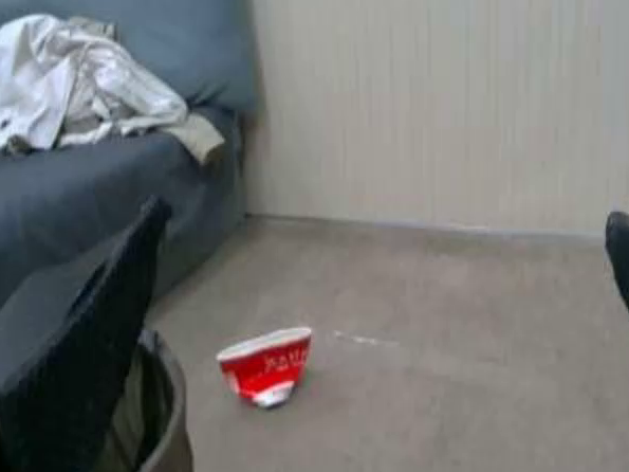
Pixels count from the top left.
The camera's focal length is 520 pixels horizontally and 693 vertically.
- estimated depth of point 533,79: 44.5 in.
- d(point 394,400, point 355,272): 15.2 in.
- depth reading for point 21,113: 46.3 in.
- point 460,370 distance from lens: 34.3 in.
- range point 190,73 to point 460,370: 33.8 in.
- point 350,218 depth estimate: 55.9 in.
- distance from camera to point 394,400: 33.0 in.
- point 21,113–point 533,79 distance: 44.8 in.
